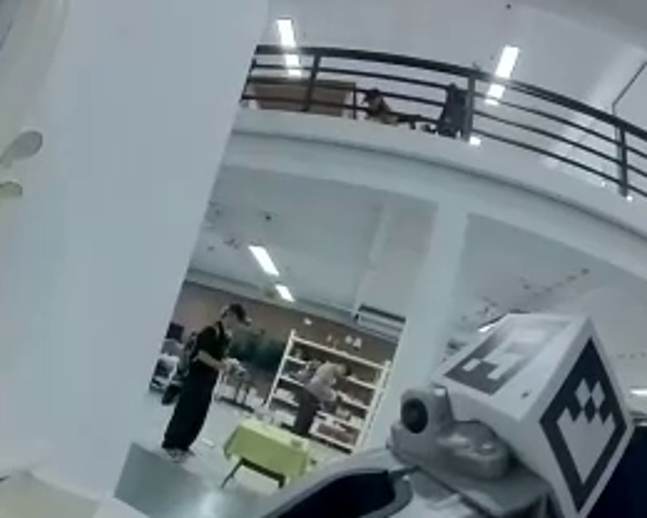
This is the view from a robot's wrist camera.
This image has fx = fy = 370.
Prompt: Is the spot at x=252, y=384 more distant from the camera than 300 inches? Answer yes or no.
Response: No.

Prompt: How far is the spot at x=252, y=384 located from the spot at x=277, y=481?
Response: Approx. 1835 millimetres.

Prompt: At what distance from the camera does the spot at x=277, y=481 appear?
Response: Approx. 2975 millimetres.

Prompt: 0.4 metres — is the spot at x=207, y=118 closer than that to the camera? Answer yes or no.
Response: No.

